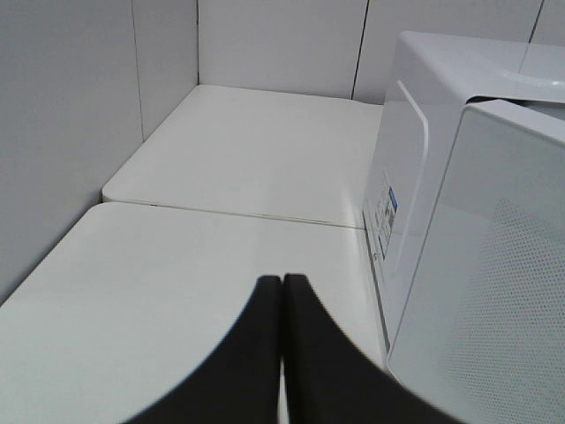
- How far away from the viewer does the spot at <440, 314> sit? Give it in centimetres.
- 33.2 centimetres or so.
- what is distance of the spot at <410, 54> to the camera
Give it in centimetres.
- That's 41.6 centimetres.
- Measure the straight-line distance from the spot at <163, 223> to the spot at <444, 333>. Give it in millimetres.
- 402 millimetres
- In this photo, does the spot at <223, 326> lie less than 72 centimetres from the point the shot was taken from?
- Yep.
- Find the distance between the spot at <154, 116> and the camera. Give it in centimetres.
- The camera is 84.4 centimetres from the spot at <154, 116>.
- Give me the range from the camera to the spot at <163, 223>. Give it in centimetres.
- 60.7 centimetres or so.
